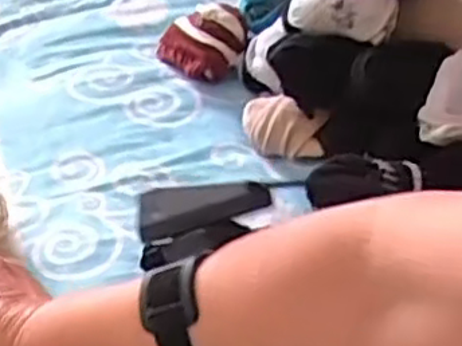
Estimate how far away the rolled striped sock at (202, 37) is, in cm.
74.2
